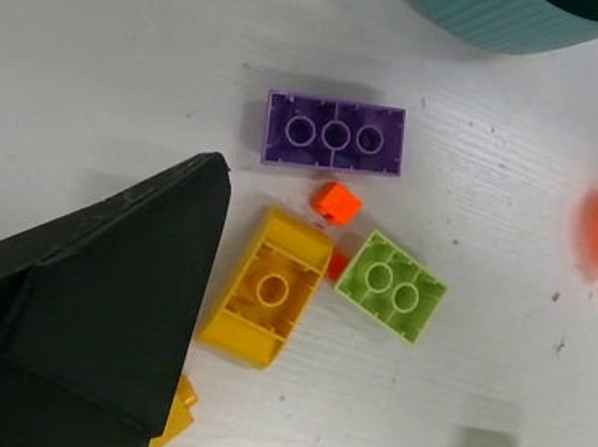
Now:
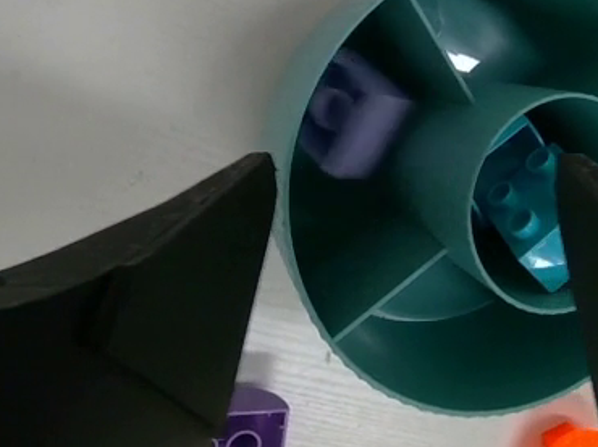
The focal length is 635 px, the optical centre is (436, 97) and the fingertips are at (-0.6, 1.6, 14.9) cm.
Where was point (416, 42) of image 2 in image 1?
out of view
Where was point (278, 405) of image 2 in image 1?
[396, 107]
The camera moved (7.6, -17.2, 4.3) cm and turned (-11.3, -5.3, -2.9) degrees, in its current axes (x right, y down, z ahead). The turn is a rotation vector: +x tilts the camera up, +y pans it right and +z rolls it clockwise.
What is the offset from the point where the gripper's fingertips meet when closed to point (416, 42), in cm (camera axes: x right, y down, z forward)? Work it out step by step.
Same point in image 1: out of view, so can't triangulate
Depth ≈ 19.2 cm
Right of the camera = (x − centre x) × depth / focal length = (416 − 436) × 19.2 / 635 = -0.6 cm
Down from the camera = (y − centre y) × depth / focal length = (42 − 97) × 19.2 / 635 = -1.7 cm
Offset = (right, down, depth) − fingertips = (-0.6, -1.7, 19.2) − (-0.6, 1.6, 14.9) = (0.0, -3.3, 4.3) cm
Between the fingers? no
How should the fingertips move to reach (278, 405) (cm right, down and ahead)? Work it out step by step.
Same point in image 1: (396, 107)
Lens distortion: small
With the camera's turn undone = (396, 107) rotated by (11.3, 5.3, 2.9) degrees = (458, -20)
Parallax in y = -20 − 405 = -425 px
Pixels from centre = -20 − 97 = -117 px
Depth = (focal length × move down − pixels from centre × move ahead) / parallax = (635 × (-17.2) − (-117) × 4.3) / (-425) = (-10922 − (-503.1)) / (-425) = -10418.9 / (-425) = 24.5 cm
Right of the camera = (x − centre x) × depth / focal length = (278 − 436) × 24.5 / 635 = -6.1 cm
Down from the camera = (y − centre y) × depth / focal length = (405 − 97) × 24.5 / 635 = 11.9 cm
Offset = (right, down, depth) − fingertips = (-6.1, 11.9, 24.5) − (-0.6, 1.6, 14.9) = (-5.5, 10.3, 9.6) cm
Between the fingers? no
